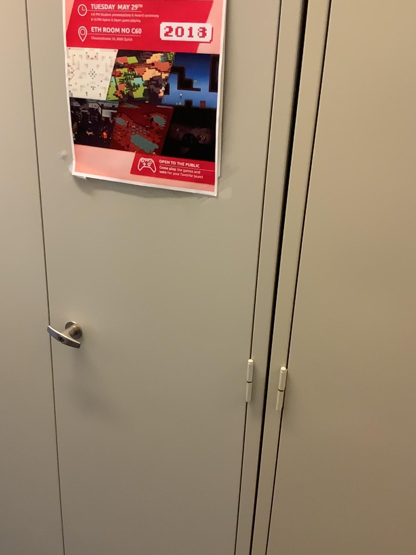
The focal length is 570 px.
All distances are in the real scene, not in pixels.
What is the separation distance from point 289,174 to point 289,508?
0.67 metres

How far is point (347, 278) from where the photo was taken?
940 mm

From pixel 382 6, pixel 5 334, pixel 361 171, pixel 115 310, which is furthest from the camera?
pixel 5 334

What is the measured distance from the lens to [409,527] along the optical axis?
1.06 m

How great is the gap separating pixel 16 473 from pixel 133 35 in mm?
1142

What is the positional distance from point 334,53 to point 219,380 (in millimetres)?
622

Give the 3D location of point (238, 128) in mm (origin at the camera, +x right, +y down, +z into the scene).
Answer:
(49, -242, 926)

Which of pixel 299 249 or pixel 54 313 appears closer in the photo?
pixel 299 249

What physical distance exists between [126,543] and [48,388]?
17.1 inches

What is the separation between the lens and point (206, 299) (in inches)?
42.0

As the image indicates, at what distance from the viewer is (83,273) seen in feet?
3.82

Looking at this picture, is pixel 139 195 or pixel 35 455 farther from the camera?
pixel 35 455

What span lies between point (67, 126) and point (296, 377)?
2.06ft

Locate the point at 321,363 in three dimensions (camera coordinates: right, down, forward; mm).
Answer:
(199, 152, 1015)

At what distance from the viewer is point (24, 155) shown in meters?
1.12

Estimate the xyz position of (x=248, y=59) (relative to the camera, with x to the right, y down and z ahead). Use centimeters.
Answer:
(6, -34, 88)

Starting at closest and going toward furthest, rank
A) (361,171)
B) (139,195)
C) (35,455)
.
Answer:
(361,171) → (139,195) → (35,455)

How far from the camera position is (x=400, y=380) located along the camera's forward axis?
96 centimetres

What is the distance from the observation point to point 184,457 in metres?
1.23

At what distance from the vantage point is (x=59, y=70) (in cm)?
101

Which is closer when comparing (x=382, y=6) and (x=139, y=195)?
(x=382, y=6)

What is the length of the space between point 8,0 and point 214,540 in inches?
46.3

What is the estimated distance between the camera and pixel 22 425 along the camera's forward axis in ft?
4.65
